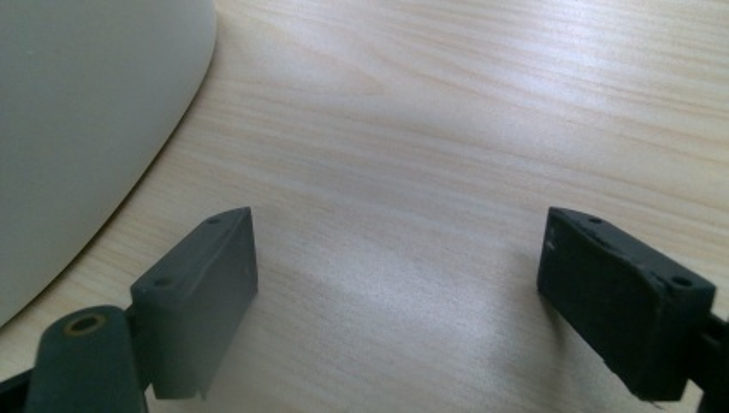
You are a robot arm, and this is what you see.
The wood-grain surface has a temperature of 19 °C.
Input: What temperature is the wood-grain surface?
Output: The wood-grain surface is at 19 °C.
Input: Not the pixel distance, the real one: how far is the point @ column 85, row 110 from the spot at column 270, row 308 (inches)?
Output: 3.1
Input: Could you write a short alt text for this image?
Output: Open black gripper jaws over a light wood-grain surface beside a pale curved object.
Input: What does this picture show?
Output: It shows two black gripper fingers held open above a pale wood-grain surface, with part of a smooth, light grey or white curved object at the upper left.
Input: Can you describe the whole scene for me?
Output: A light wood-grain surface fills most of the view, with a soft shine toward the upper right. Two dark gripper fingers come in from the lower left and lower right with nothing between them. A smooth, pale object with a curved edge is partly visible in the upper left corner.
